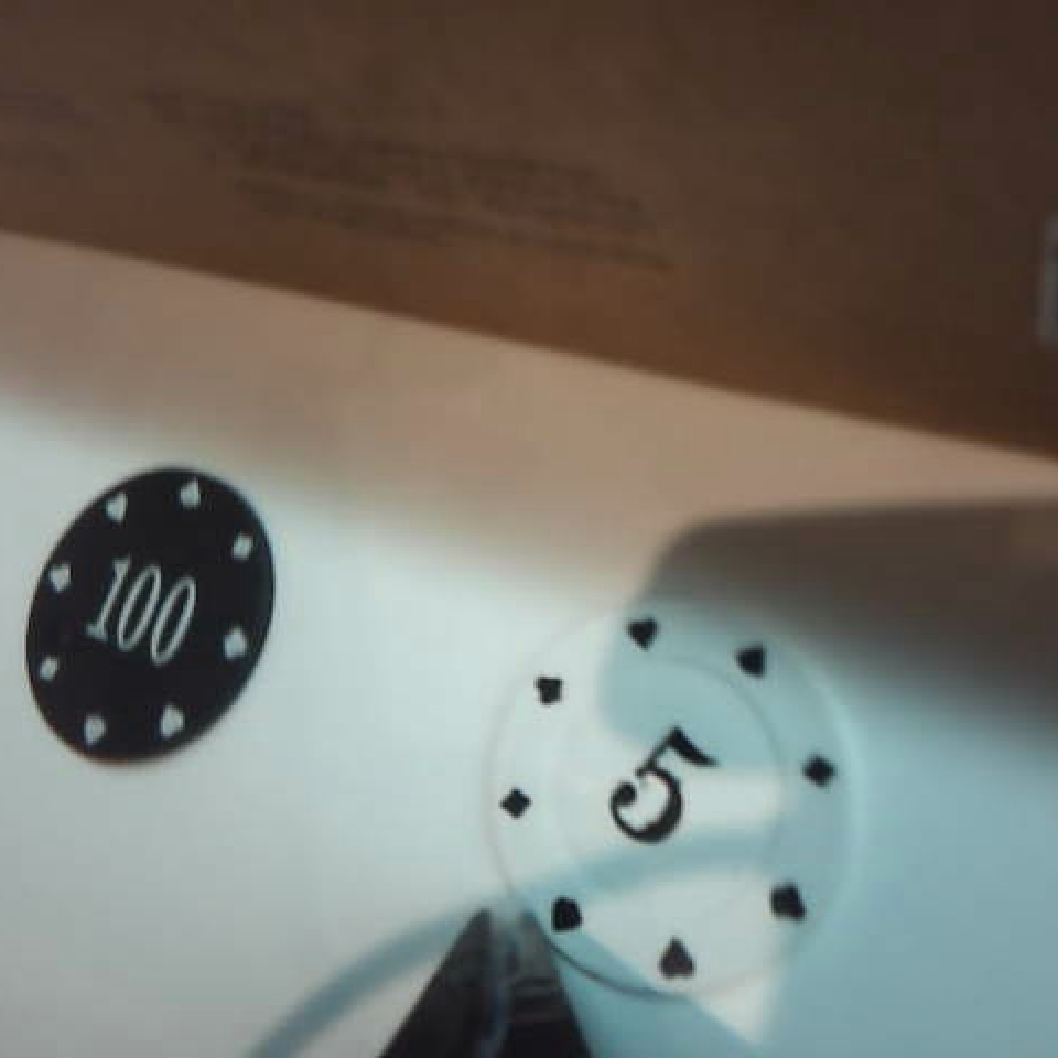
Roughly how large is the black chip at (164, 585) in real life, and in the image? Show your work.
Physical span: about 3.9 cm
Edges: (81, 753), (217, 481)
Span in the image = sqrt((217 - 81)^2 + (753 - 481)^2) = 304 px
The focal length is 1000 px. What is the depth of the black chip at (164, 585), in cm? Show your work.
Distance = focal length * physical span / span in the image = 1000 * 3.9 / 304 = 12.8 cm
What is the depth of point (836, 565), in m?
0.106
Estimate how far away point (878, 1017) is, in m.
0.095
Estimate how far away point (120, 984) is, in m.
0.122
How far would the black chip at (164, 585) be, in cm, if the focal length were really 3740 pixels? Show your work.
Distance = focal length * physical span / span in the image = 3740 * 3.9 / 304 = 48.0 cm
